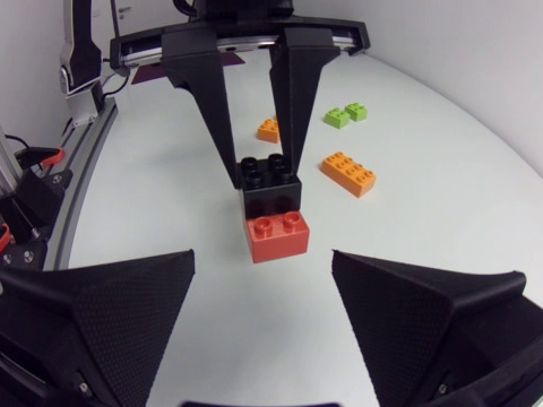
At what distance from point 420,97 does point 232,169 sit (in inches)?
25.66

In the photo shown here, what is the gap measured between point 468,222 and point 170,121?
1.646 feet

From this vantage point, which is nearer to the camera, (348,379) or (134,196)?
(348,379)

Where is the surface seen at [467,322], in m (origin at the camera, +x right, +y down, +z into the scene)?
(0.041, 0.026, 0.038)

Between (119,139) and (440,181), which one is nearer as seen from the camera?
(440,181)

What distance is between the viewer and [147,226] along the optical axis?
0.26 m

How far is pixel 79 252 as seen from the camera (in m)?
0.22

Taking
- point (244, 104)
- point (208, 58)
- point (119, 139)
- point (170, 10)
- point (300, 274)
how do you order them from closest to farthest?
point (208, 58) < point (300, 274) < point (119, 139) < point (244, 104) < point (170, 10)

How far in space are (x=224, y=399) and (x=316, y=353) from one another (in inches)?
3.08

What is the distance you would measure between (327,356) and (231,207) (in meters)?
0.18

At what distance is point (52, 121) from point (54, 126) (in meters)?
0.04

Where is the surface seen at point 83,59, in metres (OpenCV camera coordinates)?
(-0.334, -0.251, 0.310)

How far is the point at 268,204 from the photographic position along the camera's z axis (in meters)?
0.14

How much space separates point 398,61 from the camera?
0.75 meters

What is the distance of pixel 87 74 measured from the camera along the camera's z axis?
1.099 feet

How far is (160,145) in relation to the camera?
36.9 centimetres

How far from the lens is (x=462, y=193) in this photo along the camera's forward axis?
0.988 ft

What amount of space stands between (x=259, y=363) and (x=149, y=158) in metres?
0.31

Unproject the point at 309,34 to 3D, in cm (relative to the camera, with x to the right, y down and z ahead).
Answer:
(2.2, -9.4, 12.0)

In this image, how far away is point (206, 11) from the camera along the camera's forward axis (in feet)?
0.33

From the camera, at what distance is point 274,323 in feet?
0.63

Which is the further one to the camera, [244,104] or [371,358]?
[244,104]

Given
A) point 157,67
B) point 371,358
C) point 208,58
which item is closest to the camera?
point 371,358
